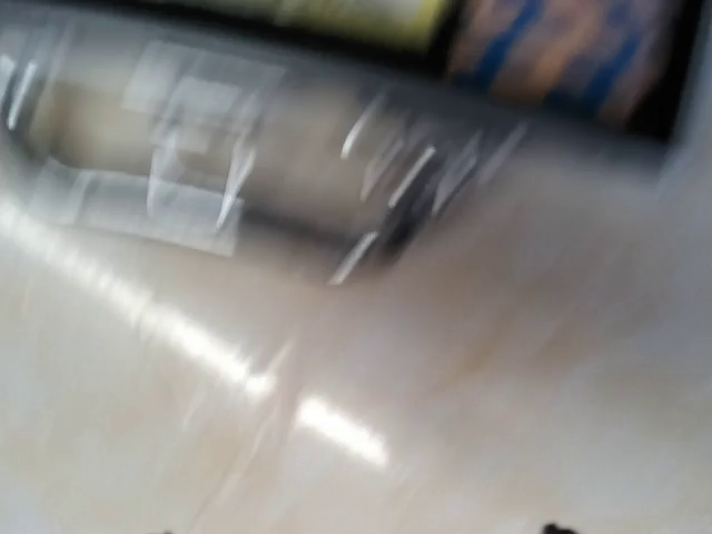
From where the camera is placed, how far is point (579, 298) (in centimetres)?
14.8

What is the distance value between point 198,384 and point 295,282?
4.1cm

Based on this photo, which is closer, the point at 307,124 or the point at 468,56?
the point at 468,56

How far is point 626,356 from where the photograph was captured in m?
0.152

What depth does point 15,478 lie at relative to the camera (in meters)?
0.163

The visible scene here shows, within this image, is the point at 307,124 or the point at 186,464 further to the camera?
the point at 186,464

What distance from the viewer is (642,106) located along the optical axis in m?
0.102

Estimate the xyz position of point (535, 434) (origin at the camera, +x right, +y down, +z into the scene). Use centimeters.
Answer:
(5.4, 4.9, 15.7)

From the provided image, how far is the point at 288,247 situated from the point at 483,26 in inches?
2.83

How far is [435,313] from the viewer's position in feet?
0.489

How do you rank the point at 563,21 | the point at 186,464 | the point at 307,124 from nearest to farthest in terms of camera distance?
the point at 563,21 < the point at 307,124 < the point at 186,464

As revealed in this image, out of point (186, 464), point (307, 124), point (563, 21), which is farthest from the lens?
point (186, 464)

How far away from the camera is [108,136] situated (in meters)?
0.138

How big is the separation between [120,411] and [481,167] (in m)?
0.122

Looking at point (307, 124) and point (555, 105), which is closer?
point (555, 105)

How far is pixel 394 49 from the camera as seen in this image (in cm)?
10.7

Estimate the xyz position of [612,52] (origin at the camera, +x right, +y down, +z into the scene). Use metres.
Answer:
(0.049, -0.040, 0.096)

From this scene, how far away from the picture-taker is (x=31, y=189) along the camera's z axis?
14.3 cm

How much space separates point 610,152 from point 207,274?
10.2 centimetres

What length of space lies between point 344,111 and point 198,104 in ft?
0.117

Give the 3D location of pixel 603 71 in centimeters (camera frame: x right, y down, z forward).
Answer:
(4.8, -3.7, 9.9)

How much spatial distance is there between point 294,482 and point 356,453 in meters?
0.021

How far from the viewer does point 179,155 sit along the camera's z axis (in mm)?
137
